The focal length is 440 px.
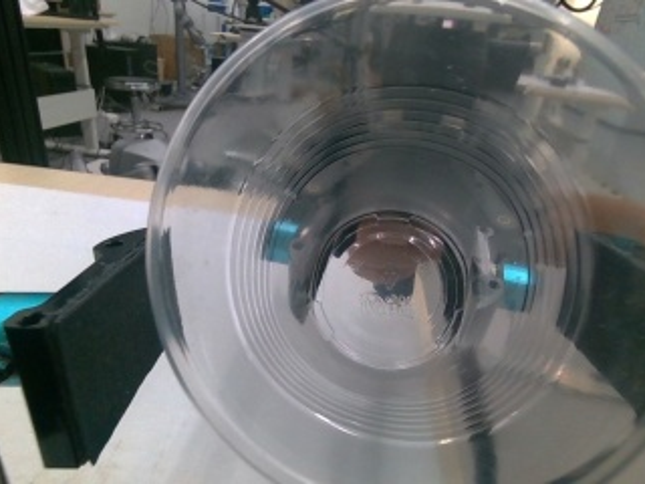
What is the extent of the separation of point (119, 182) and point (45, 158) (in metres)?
0.929

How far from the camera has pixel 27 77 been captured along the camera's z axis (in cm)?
118.3

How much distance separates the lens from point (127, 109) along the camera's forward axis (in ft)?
10.143

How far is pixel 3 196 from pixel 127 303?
20.10 inches

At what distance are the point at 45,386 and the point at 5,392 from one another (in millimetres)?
238

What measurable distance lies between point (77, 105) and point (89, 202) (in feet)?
7.604

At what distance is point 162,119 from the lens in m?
3.283

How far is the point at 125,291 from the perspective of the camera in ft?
0.260

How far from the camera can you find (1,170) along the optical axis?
23.64 inches

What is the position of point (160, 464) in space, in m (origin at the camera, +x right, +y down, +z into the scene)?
(-0.080, 0.110, 0.216)

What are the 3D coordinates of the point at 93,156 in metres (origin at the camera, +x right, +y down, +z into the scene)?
(-1.296, -0.486, 2.480)

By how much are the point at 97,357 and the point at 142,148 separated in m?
2.407

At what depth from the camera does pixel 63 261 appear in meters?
0.372

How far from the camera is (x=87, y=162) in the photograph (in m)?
2.355

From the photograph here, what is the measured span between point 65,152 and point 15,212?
2.380m

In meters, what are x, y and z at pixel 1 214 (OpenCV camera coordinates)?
(-0.323, -0.027, 0.439)

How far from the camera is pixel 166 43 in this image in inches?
148.75

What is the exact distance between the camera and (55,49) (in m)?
2.871
